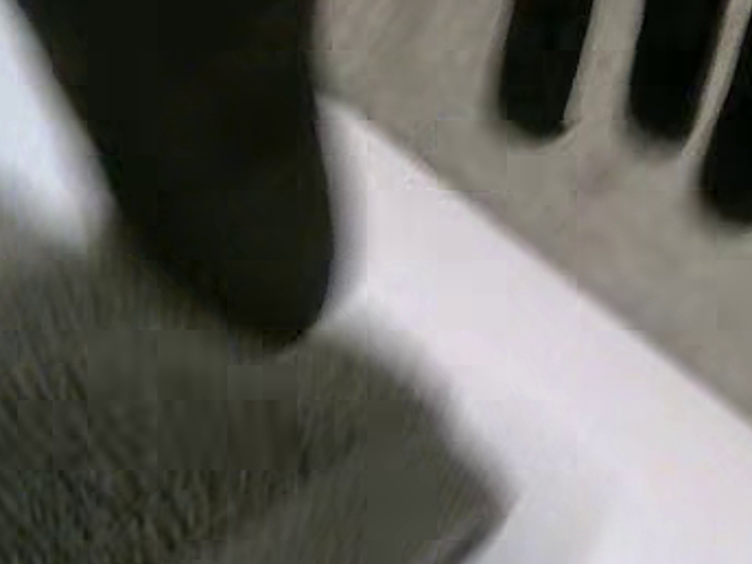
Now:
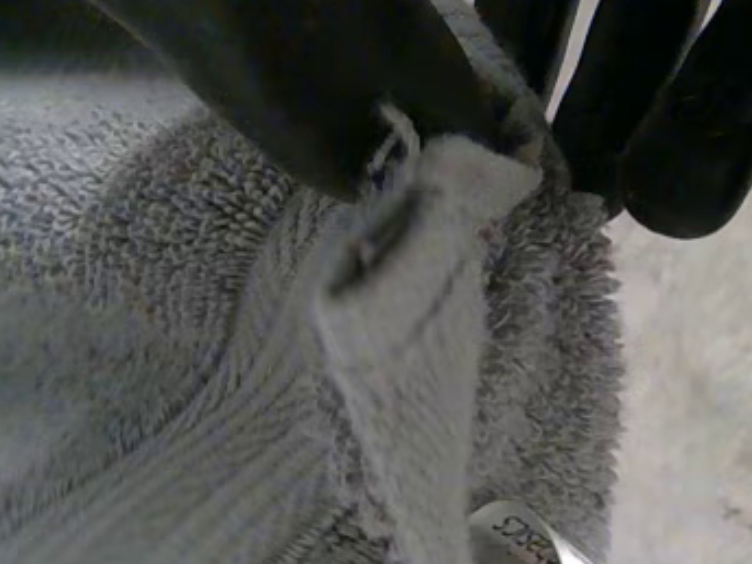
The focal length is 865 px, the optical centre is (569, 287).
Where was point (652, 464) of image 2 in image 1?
out of view
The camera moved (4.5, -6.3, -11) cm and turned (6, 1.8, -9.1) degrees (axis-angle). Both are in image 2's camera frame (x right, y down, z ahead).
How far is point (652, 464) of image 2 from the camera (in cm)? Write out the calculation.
Match in image 1: out of view, so can't triangulate
Estimated depth ~ 67.0 cm
